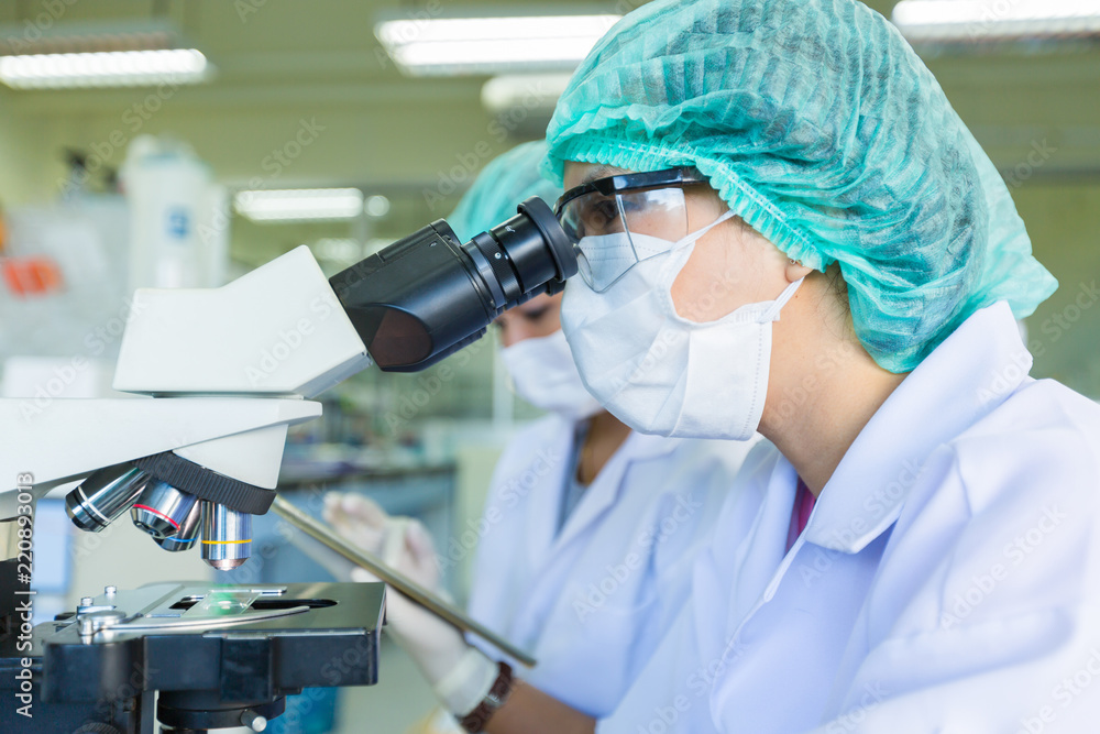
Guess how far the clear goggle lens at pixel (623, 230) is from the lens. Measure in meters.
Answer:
0.577m
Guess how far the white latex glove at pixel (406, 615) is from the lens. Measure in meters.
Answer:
0.699m
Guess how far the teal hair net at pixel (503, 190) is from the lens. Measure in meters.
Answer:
0.868m
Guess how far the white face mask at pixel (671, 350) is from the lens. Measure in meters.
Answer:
0.572m
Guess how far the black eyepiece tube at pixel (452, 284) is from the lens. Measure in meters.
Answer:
0.495m
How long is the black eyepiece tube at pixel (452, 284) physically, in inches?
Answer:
4.2in
